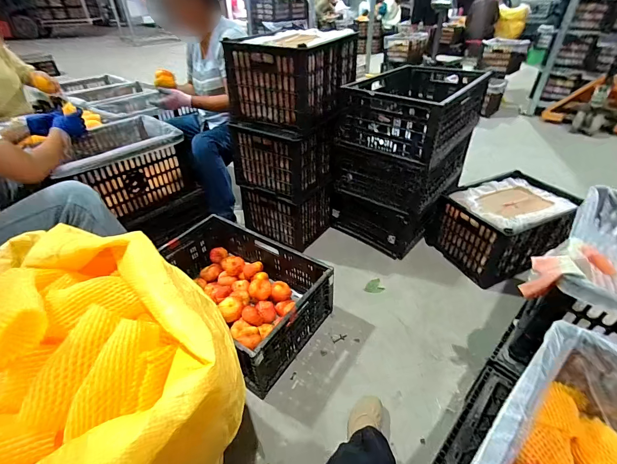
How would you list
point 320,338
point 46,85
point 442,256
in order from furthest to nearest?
1. point 46,85
2. point 442,256
3. point 320,338

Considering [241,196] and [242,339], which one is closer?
[242,339]

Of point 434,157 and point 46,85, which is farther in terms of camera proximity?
point 46,85

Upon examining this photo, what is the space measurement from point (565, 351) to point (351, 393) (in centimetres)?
61.6

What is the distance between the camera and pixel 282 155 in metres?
1.266

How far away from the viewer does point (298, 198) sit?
53.64 inches

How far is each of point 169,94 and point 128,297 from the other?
131.8 cm

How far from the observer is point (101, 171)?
1.296 metres

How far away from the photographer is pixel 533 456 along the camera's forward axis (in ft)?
1.627

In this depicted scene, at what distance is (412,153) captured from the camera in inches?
46.23

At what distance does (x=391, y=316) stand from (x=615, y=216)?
0.741 meters

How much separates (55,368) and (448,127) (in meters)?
1.256

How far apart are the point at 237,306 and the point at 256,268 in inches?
8.39

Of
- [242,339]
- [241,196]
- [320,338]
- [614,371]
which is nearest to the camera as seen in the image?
[614,371]

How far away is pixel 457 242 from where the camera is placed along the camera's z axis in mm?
1368

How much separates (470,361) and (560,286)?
1.571ft

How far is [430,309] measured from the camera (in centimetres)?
122.5

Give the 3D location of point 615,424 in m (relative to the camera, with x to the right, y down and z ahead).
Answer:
(0.533, 0.334, 0.548)

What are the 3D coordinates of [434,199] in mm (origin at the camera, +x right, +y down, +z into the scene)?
(546, -141, 1368)

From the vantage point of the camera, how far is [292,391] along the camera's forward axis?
99.5 cm

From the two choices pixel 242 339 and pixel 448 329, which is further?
pixel 448 329

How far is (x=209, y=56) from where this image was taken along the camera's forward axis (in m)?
1.578

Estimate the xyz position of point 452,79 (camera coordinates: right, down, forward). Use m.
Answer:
(0.708, -0.748, 1.549)
